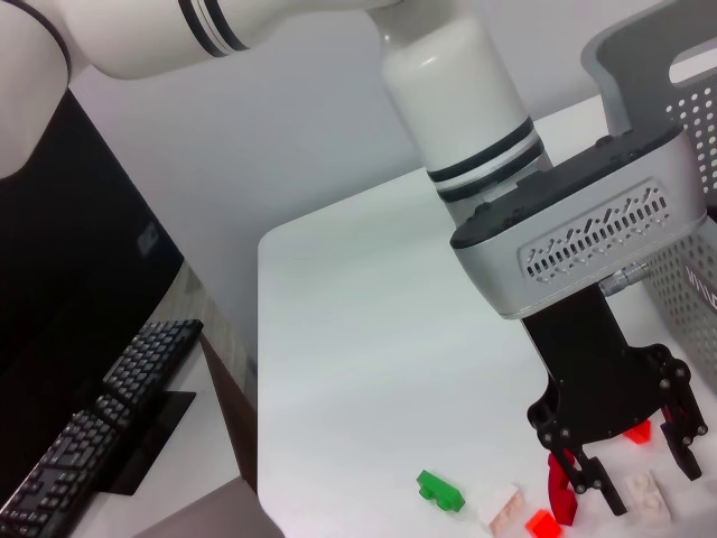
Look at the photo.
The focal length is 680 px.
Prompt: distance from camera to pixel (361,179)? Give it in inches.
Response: 32.8

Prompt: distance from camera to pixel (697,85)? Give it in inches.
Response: 19.5

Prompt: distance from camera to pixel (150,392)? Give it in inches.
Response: 38.6

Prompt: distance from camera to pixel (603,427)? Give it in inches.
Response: 14.0

